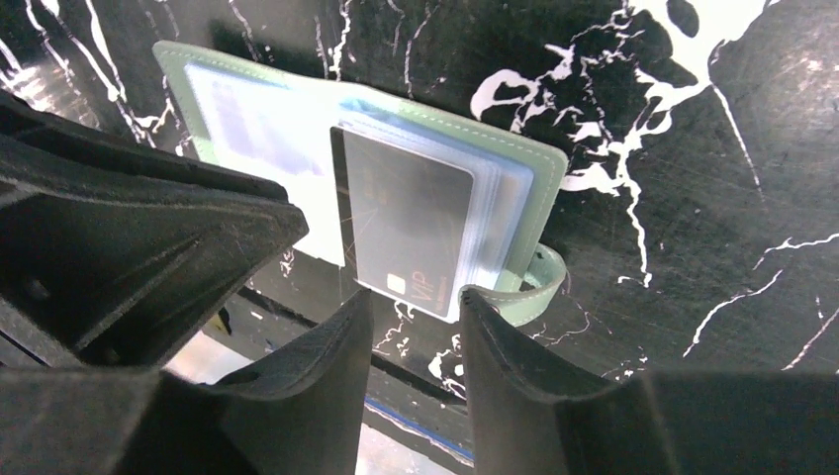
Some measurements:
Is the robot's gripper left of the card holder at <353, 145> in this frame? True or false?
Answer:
False.
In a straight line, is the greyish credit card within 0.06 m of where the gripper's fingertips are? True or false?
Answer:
True.
